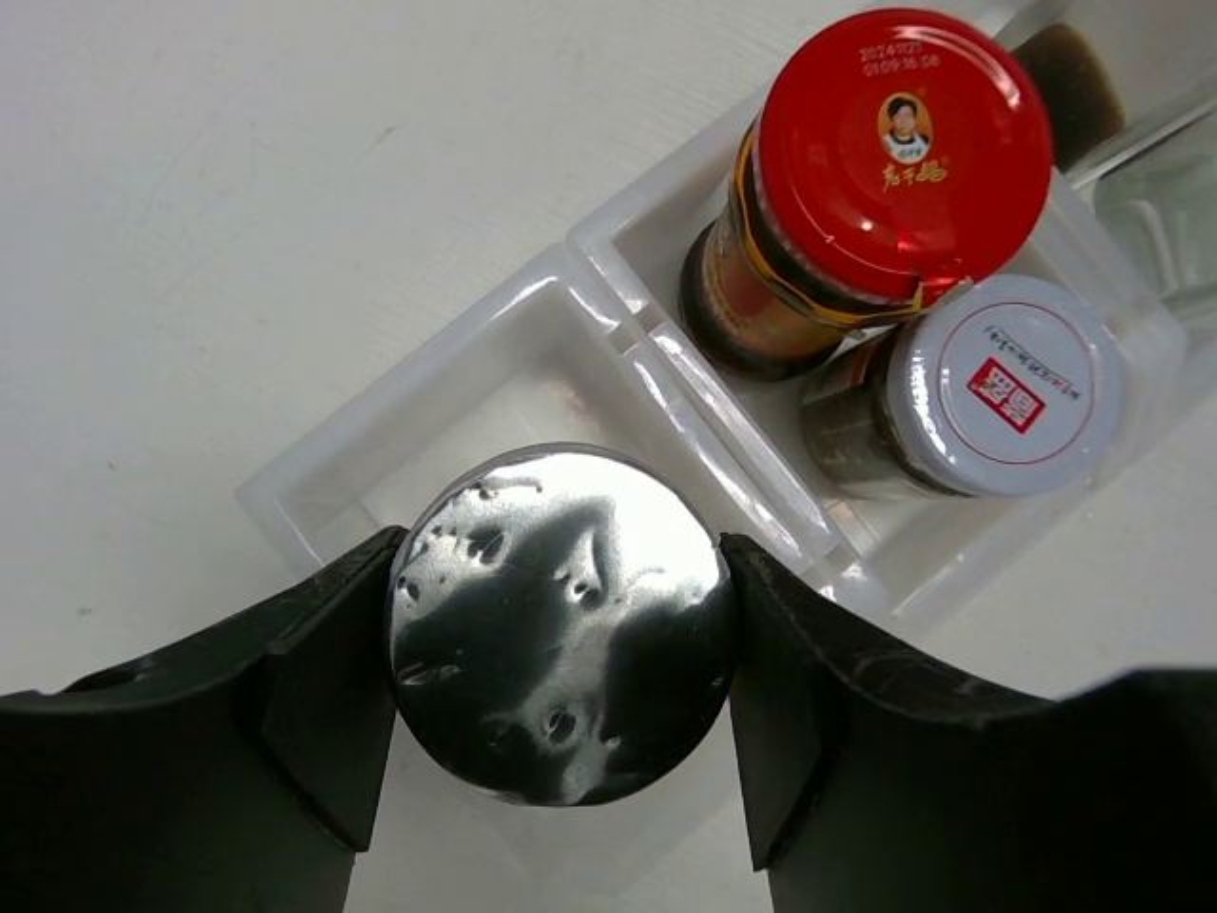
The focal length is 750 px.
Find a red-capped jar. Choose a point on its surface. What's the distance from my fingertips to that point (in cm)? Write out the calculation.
Where the fingertips would meet: at (567, 548), depth ~ 14.9 cm
Red-capped jar: at (894, 170), depth ~ 15.8 cm
Forward = object depth - fingertip depth = 15.8 - 14.9 = 0.9 cm
Right of the fingertips ~ 7.0 cm
Down from the fingertips ~ -8.0 cm
Straight-line distance = sqrt(forward**2 + right**2 + down**2) = sqrt(0.9**2 + 7.0**2 + (-8.0)**2) = 10.7 cm
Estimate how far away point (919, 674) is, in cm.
7.7
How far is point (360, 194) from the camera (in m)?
0.293
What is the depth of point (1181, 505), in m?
0.300
